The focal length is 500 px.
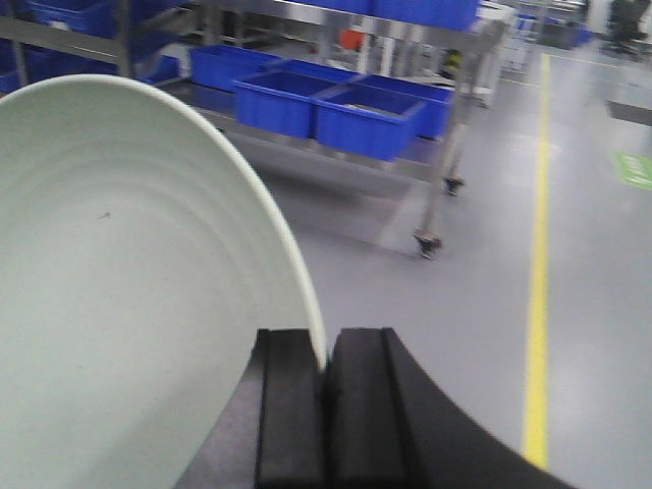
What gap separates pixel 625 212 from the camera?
257.9cm

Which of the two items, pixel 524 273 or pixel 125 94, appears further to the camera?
pixel 524 273

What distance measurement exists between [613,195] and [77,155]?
10.099ft

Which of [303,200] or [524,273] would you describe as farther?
[303,200]

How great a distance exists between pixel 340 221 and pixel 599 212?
133.7cm

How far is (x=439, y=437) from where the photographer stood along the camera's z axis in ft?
0.241

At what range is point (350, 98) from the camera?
225.9cm

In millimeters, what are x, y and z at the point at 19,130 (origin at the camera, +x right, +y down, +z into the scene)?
(-96, -30, 159)

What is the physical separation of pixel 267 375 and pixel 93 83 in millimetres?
100

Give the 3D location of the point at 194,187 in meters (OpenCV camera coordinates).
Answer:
(-0.038, -0.012, 0.146)

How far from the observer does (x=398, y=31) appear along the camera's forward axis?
6.035 ft

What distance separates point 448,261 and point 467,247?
165mm

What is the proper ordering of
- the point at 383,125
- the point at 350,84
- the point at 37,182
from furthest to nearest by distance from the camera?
the point at 350,84
the point at 383,125
the point at 37,182

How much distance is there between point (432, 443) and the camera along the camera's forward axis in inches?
2.84

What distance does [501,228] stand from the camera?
2349 millimetres

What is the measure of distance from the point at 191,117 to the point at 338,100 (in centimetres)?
205.8

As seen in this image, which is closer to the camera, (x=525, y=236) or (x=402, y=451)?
(x=402, y=451)

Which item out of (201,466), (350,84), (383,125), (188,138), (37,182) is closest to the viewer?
(201,466)

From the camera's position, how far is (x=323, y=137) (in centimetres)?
197.2

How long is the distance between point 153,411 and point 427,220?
190.7 centimetres

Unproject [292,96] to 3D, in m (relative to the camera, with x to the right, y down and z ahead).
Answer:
(-0.124, -0.504, 1.930)

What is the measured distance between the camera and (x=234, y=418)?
0.279 feet

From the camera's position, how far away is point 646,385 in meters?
1.555
